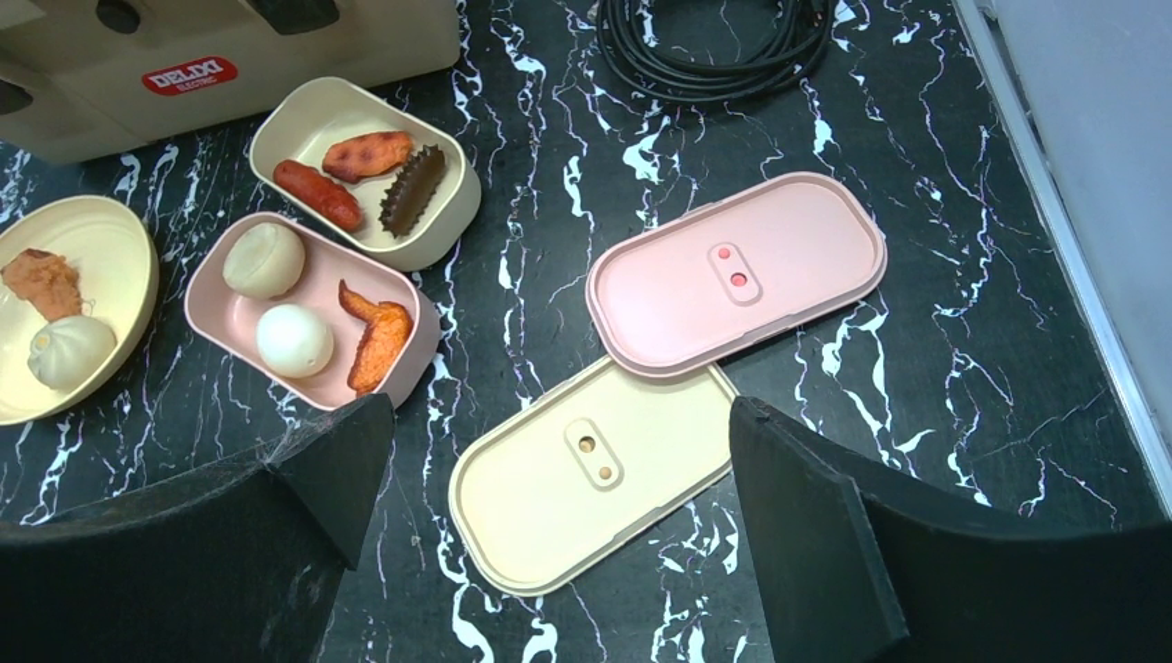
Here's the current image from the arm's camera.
To spot the pink tray at column 225, row 314 near the beginning of an edge-to-edge sweep of the photo, should the sweep begin at the right or left edge?
[a] left
[b] right
a
Would a person facing the camera need to reach to their right to get the white egg at column 295, row 337?
[a] no
[b] yes
b
Is a leftward sweep from the image centre the one that risks meeting the white egg at column 295, row 337?
[a] yes
[b] no
a
